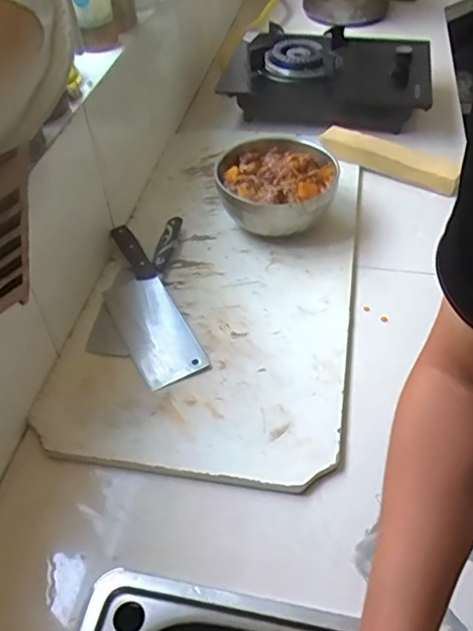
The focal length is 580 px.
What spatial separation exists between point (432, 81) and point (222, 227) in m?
0.603

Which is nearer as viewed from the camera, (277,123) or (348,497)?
(348,497)

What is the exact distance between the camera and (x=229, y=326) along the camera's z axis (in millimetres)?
836

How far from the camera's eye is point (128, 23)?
974 millimetres

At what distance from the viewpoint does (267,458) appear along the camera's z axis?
26.58 inches

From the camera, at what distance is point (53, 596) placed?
60.1 cm

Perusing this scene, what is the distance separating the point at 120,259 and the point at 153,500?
415 millimetres

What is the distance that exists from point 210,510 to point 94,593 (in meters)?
0.145

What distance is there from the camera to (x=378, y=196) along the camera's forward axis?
1.055m

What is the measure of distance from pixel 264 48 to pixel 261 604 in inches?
42.88

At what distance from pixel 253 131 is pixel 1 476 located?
857 mm

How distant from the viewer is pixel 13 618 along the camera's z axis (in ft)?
1.930

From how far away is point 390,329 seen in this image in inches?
32.69

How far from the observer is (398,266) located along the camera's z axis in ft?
2.989

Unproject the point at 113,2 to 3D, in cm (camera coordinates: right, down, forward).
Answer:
(-19.4, -49.4, 92.1)

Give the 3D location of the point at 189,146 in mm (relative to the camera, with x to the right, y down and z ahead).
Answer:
(-99, -359, 1238)

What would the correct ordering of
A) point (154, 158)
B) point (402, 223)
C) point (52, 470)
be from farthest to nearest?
point (154, 158) > point (402, 223) > point (52, 470)

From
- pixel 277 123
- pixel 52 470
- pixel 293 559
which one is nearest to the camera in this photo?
pixel 293 559

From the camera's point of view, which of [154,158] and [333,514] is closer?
[333,514]

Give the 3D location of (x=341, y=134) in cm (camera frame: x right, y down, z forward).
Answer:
(20.5, -35.2, 112.3)

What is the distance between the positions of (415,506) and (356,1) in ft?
5.335

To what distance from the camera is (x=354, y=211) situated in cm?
105.1

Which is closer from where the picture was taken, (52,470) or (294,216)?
(52,470)
